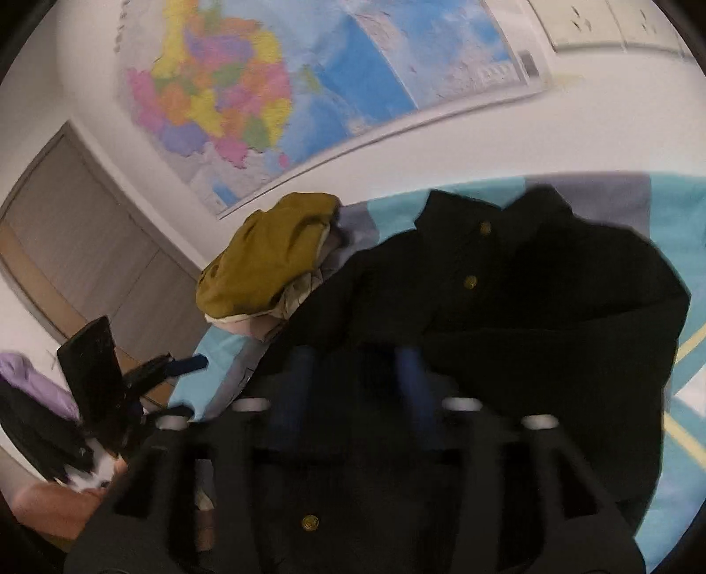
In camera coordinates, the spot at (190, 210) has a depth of 80.5 cm.
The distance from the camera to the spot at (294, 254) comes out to 35.3 cm.
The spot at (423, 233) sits 26.5 cm from the camera.
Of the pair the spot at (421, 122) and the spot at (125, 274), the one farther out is the spot at (125, 274).
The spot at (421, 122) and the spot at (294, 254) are 22.7 cm apart.
